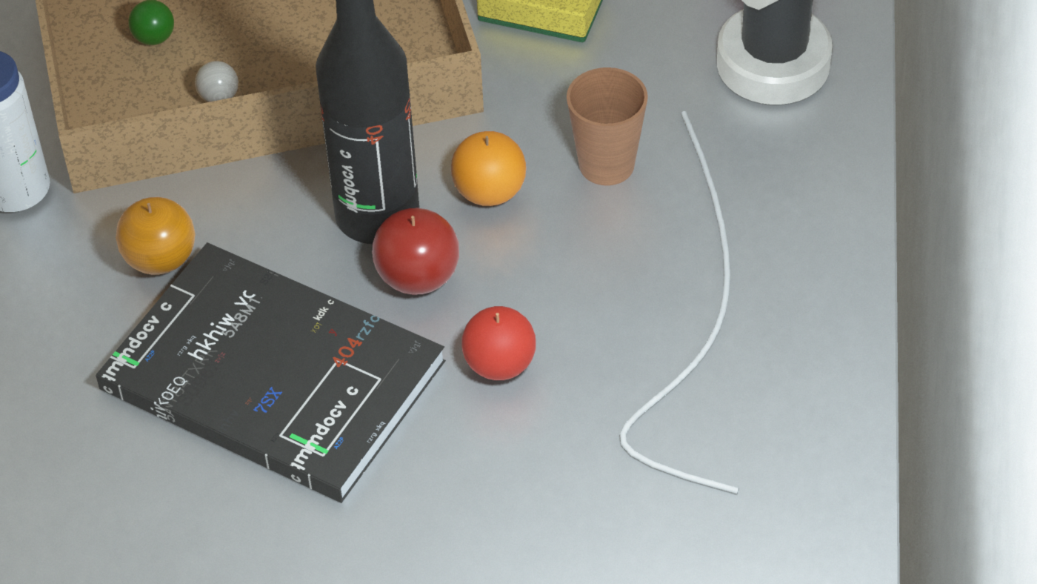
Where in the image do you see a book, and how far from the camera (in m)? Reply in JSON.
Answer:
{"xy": [272, 370], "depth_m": 1.993}

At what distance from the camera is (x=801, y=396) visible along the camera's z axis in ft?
6.521

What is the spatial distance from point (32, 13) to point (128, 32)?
0.332ft

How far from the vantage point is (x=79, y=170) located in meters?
2.131

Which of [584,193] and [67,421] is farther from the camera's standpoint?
[584,193]

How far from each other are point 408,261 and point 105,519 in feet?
1.086

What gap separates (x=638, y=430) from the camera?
1.970m

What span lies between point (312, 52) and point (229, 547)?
0.551 m

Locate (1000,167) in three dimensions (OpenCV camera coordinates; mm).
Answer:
(375, -97, 1861)

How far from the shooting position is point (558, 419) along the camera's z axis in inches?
77.91

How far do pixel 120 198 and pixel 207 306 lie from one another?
0.171 m

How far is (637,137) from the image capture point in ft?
6.900

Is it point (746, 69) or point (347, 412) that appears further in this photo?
point (746, 69)

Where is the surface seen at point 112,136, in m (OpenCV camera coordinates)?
(-0.359, -0.137, 2.109)

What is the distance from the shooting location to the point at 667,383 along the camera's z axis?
1.999m

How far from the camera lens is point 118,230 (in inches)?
81.07

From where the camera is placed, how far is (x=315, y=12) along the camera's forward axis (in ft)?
7.501

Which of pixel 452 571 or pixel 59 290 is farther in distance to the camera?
pixel 59 290
